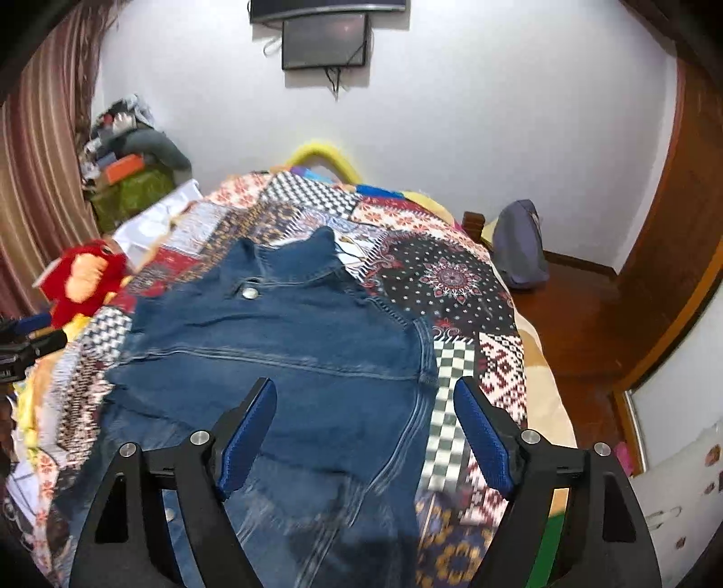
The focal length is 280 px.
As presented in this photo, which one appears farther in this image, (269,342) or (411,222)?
(411,222)

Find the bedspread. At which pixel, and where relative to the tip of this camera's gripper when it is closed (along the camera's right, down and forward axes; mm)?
(452,280), offset (143, -77, 315)

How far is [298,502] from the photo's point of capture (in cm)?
20.7

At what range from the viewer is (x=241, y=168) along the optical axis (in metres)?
1.384

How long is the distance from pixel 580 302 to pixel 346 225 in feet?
4.934

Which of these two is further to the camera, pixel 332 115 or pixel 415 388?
pixel 332 115

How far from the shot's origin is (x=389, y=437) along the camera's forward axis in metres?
0.248

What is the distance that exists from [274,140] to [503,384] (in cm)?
153.7

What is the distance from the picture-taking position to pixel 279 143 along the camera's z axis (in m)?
1.278

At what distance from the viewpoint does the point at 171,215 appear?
0.777 m

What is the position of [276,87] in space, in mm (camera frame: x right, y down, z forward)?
(-452, -1113, 1051)

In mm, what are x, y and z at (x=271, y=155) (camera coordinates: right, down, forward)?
(-519, -835, 1329)

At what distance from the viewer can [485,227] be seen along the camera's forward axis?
4.614 ft

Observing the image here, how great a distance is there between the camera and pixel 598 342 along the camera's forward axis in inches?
42.37

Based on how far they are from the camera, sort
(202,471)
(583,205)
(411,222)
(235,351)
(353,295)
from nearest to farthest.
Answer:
1. (202,471)
2. (235,351)
3. (353,295)
4. (411,222)
5. (583,205)

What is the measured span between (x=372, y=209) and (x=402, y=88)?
2.980ft

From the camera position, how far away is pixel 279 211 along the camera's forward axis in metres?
0.589

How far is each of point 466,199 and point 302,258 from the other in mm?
1306
